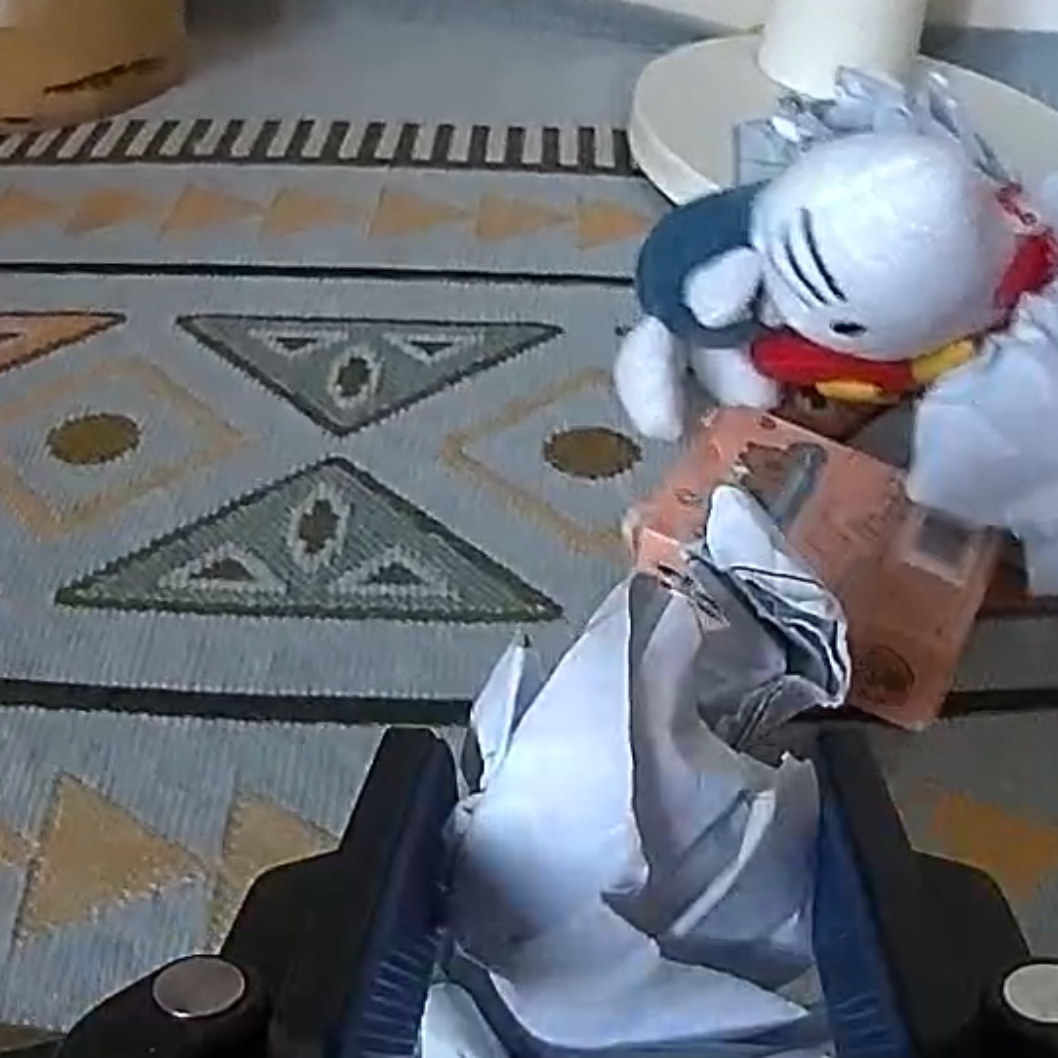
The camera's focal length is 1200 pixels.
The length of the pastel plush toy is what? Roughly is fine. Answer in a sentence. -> It comes to about 8 centimetres.
